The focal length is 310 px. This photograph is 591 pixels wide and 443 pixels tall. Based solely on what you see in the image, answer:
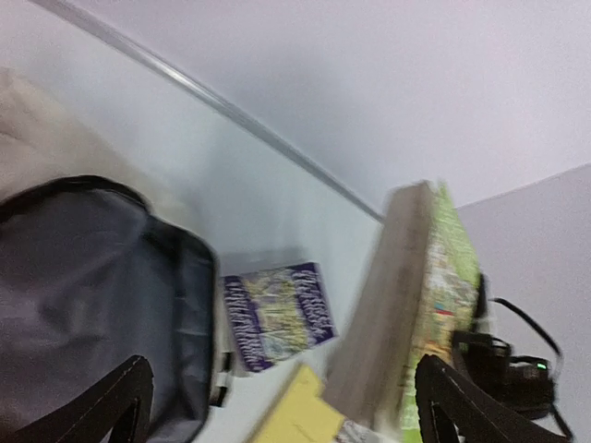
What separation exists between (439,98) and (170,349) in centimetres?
54.2

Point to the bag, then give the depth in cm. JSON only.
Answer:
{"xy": [83, 278], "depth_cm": 21.6}

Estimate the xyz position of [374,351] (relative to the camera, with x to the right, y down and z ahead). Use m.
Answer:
(0.050, 0.078, 0.166)

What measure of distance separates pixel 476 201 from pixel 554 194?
0.227m

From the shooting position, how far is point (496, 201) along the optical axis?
71.9 centimetres

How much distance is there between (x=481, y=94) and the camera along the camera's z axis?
1.464ft

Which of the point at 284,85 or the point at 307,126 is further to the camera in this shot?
the point at 307,126

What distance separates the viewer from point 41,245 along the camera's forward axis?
0.594 ft

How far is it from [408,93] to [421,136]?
117 mm

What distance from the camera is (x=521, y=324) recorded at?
1.855 feet

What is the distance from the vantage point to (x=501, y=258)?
66.0 cm

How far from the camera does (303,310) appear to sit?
458mm

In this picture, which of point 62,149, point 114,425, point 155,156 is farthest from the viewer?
point 155,156

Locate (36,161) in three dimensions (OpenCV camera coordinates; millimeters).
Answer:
(-234, -51, 225)

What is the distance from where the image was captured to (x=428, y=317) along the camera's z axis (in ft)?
0.565

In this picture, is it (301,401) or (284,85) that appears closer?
(301,401)

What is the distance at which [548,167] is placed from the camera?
1.921ft

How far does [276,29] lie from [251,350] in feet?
1.415
